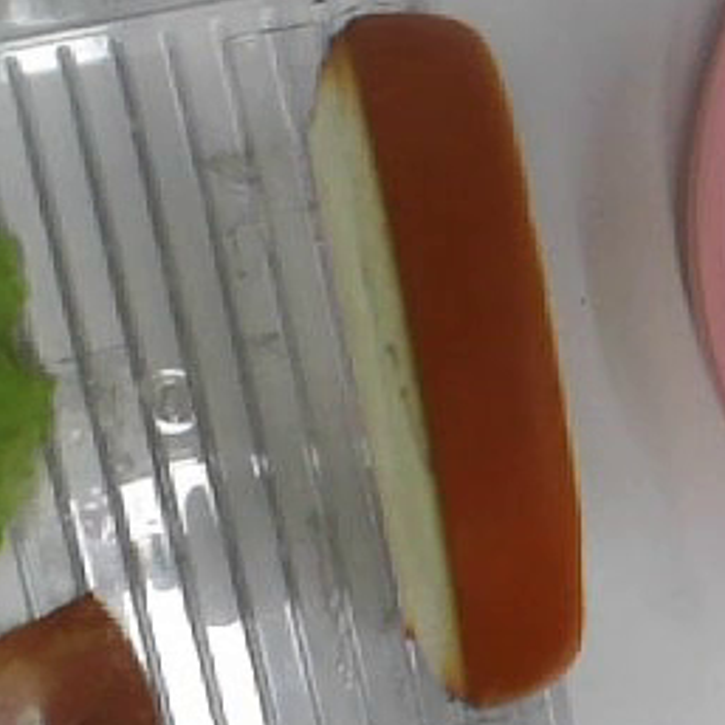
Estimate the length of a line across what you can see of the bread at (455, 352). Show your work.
True span ~ 9.3 cm
Edge pixels: (388, 14), (524, 695)
Apparent span = sqrt((524 - 388)**2 + (695 - 14)**2) = 694 px
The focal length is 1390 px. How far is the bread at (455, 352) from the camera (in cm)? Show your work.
Distance from the camera = focal length * true span / apparent span = 1390 * 9.3 / 694 = 18.6 cm
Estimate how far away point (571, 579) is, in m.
0.18
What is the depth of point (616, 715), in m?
0.32
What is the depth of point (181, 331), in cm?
30.1
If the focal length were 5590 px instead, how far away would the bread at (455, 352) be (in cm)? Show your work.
Distance from the camera = focal length * true span / apparent span = 5590 * 9.3 / 694 = 74.9 cm
